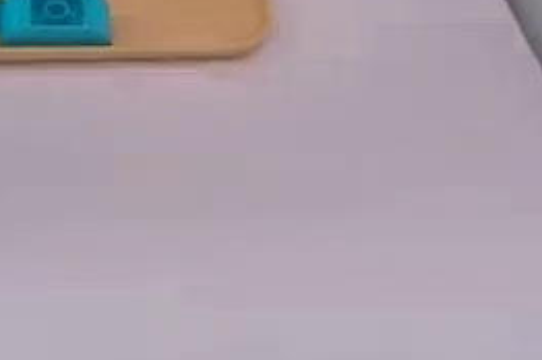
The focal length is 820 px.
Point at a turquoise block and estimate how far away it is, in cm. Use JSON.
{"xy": [40, 15], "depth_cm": 45.0}
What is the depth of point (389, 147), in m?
0.461
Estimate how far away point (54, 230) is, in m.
0.396
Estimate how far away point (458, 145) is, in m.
0.471
